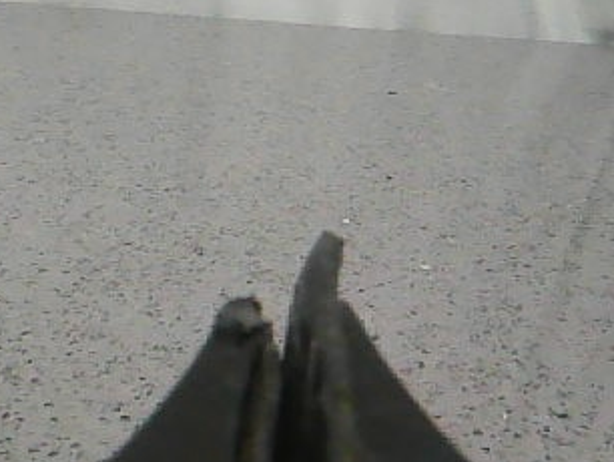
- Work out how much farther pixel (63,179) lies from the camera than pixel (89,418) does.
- 0.161 m
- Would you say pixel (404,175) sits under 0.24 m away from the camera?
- Nope
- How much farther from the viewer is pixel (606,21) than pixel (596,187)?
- 0.301 m
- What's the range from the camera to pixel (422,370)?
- 0.319 m
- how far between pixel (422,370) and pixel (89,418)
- 0.105 m
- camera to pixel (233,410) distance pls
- 0.093 m
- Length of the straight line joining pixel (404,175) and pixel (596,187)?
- 0.094 m
